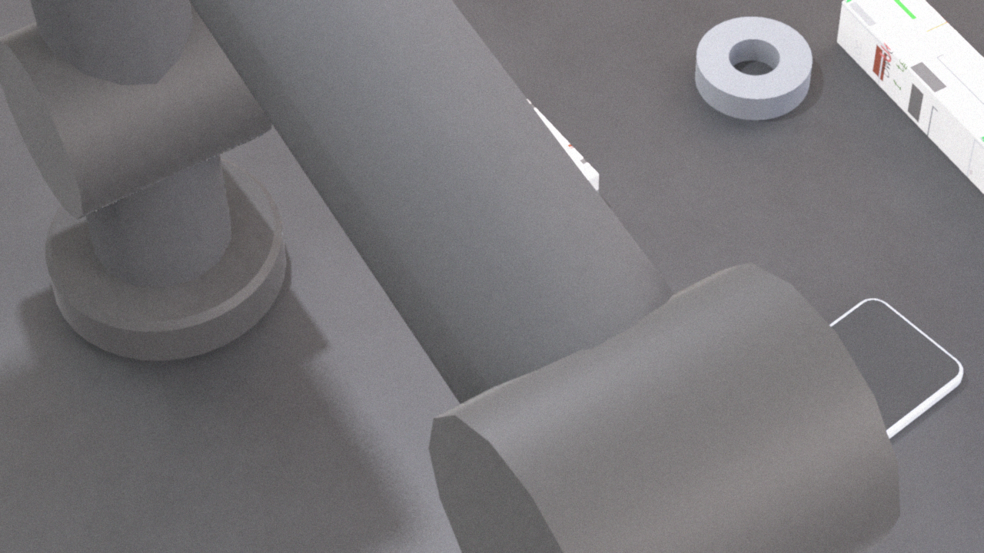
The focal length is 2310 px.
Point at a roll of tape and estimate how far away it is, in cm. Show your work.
Position in the image: (753, 89)
Edges: (696, 64), (811, 72)
Size in pixels = sqrt((811 - 696)^2 + (72 - 64)^2) = 115 px
Actual size: about 7.1 cm
Depth = focal length * actual size / size in pixels = 2310 * 7.1 / 115 = 142.6 cm
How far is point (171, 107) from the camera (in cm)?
119.6
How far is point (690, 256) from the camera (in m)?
1.360
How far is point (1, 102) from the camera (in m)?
1.451
